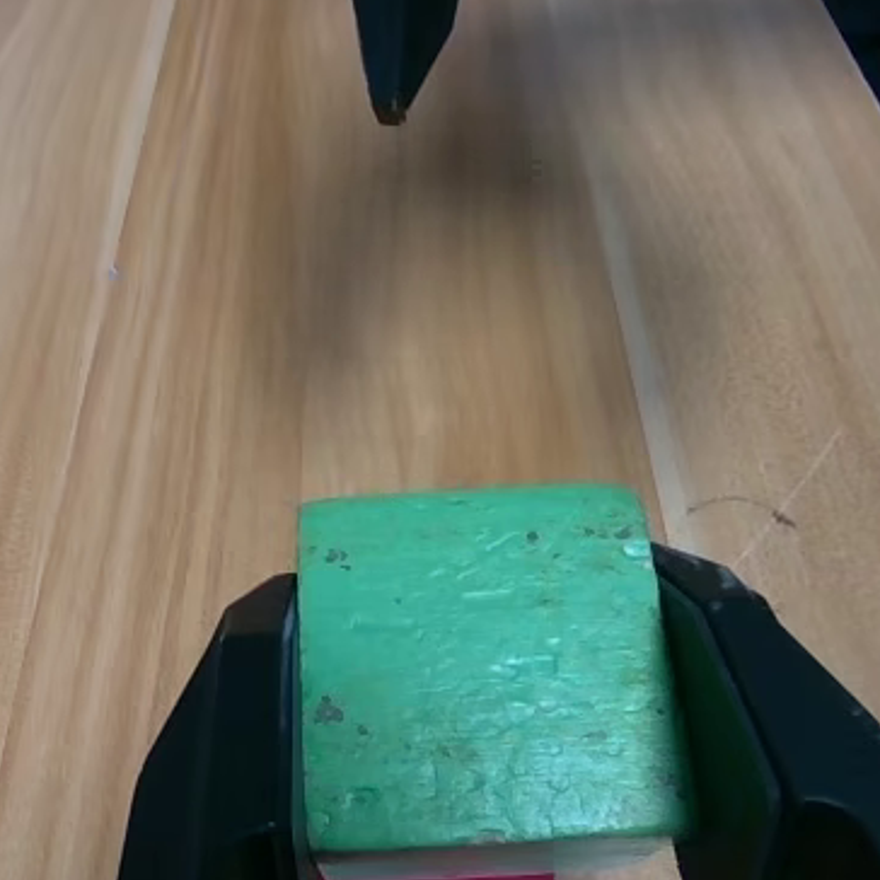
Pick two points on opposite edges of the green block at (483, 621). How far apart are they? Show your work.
True size ≈ 4.2 cm
Opposite edges: (475, 490), (497, 842)
Size in the image = √((497 − 475)² + (842 − 490)²) = 353 px
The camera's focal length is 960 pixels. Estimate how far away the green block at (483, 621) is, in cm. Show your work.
Depth = focal length × true size ÷ size in the image = 960 × 4.2 ÷ 353 = 11.4 cm
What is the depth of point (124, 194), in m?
0.29
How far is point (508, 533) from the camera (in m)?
0.12
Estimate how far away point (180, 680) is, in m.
0.20
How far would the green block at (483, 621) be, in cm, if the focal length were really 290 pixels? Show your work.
Depth = focal length × true size ÷ size in the image = 290 × 4.2 ÷ 353 = 3.5 cm
